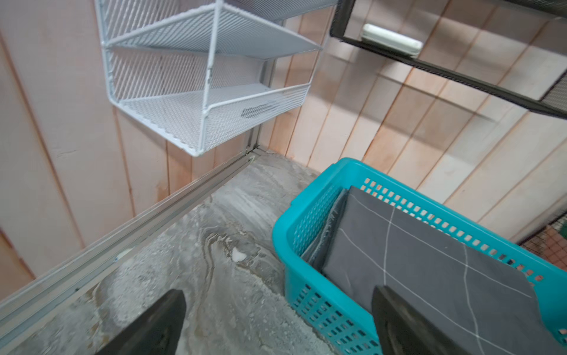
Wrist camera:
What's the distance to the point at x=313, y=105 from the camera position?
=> 19.0 inches
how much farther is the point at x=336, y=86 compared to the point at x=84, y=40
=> 10.3 inches
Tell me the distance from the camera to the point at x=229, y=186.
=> 14.7 inches
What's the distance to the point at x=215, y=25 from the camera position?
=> 5.0 inches
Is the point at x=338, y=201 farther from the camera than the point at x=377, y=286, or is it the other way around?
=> The point at x=338, y=201
